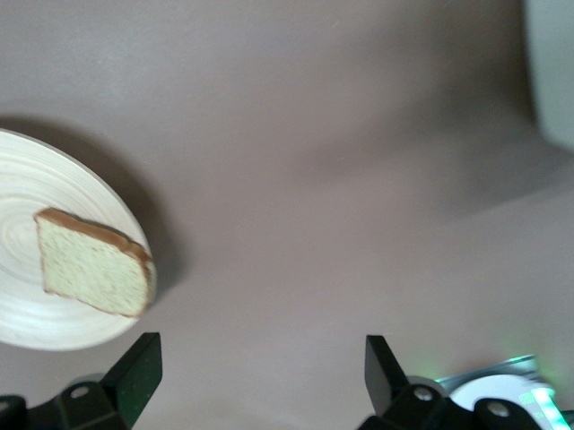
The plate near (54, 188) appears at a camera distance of 14.6 in.
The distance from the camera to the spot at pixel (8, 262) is 16.7 in.
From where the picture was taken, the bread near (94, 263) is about 15.8 in away.
